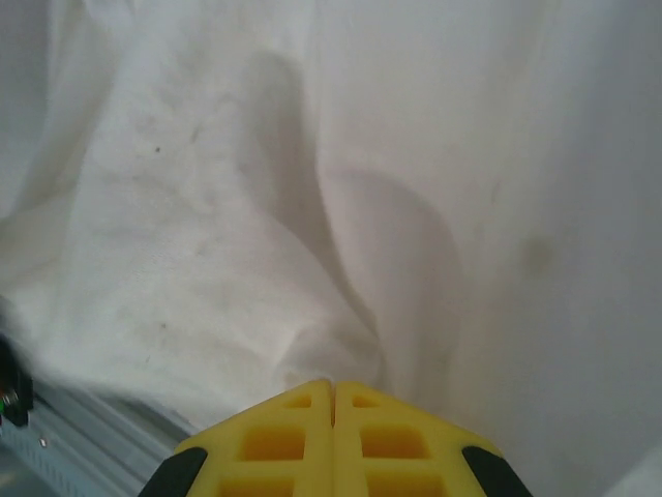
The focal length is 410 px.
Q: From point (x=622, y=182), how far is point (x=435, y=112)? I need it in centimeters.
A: 6.6 centimeters
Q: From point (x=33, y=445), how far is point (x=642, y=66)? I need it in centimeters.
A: 50.5 centimeters
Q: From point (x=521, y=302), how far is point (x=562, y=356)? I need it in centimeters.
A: 2.3 centimeters
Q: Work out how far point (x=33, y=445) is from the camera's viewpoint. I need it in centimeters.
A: 37.5 centimeters
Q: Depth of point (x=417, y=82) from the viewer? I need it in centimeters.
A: 15.6 centimeters
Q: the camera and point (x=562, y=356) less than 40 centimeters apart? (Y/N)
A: Y
